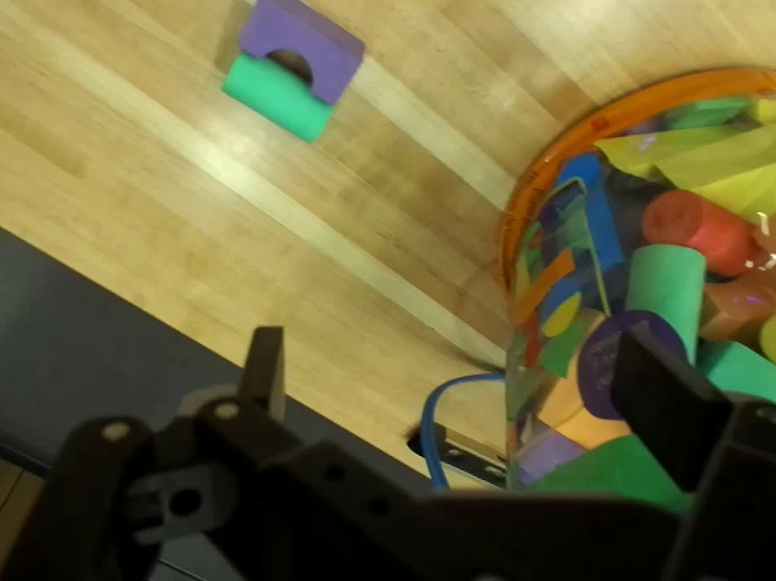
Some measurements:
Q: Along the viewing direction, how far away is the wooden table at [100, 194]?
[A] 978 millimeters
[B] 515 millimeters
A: B
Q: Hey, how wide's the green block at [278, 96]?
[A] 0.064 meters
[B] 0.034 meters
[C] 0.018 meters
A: B
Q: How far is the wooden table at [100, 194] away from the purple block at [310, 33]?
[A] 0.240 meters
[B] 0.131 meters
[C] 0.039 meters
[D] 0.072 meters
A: A
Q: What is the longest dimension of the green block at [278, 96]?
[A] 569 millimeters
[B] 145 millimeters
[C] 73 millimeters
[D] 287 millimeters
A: C
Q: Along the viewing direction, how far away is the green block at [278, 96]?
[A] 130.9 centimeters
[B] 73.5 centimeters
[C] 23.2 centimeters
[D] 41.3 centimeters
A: D
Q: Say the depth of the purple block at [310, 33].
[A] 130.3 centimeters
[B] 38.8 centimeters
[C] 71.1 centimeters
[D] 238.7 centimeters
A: B
